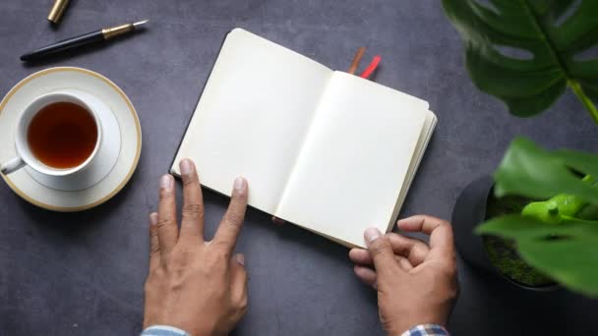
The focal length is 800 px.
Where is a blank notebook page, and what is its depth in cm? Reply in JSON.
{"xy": [254, 117], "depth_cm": 73.6}
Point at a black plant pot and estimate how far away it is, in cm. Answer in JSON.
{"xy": [469, 221], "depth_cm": 67.2}
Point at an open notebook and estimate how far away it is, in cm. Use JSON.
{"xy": [305, 139], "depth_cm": 74.2}
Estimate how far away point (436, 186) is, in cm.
76.2
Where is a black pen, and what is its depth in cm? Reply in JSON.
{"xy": [82, 40], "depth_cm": 74.3}
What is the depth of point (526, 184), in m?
0.465
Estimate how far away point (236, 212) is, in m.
0.724
